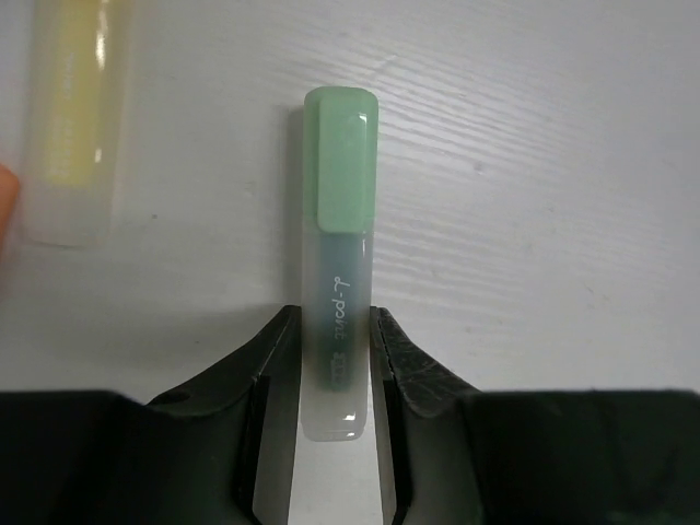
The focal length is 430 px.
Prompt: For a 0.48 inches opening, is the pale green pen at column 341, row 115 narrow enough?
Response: no

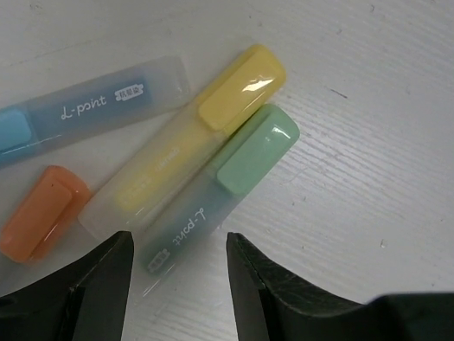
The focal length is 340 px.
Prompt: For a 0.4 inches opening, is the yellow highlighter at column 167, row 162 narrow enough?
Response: no

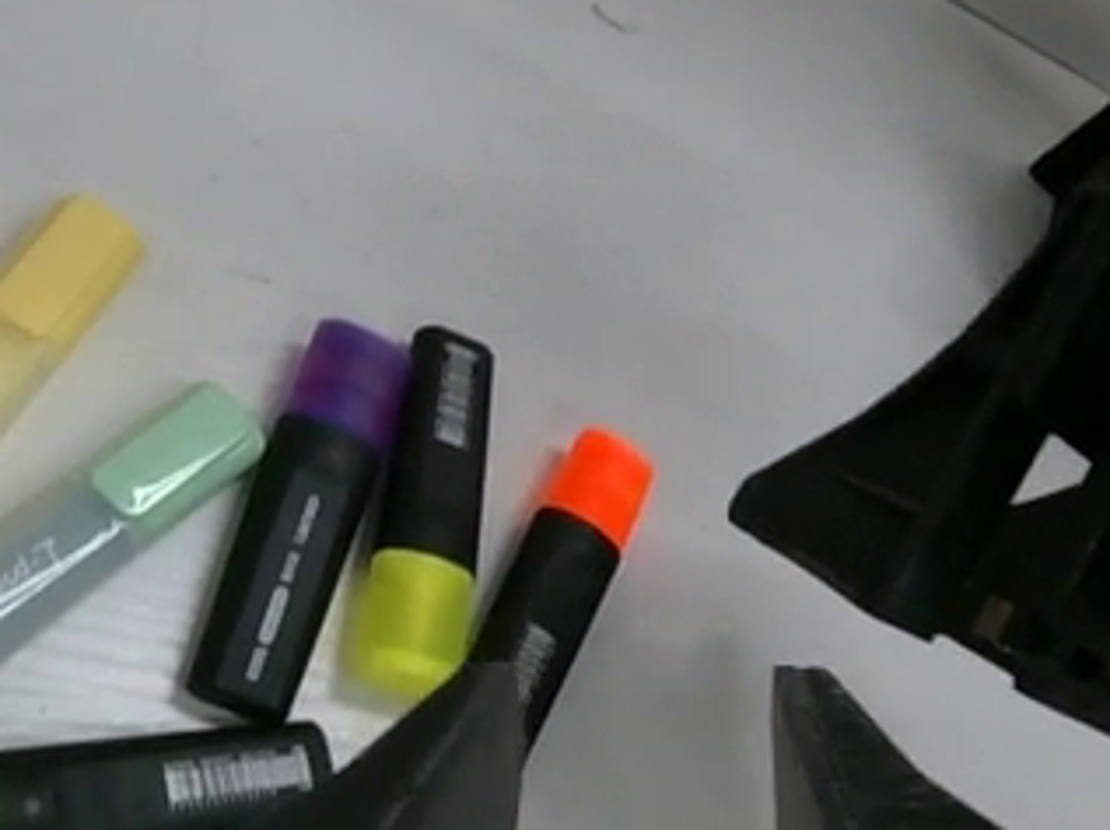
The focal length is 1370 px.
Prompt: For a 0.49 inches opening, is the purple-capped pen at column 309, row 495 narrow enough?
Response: no

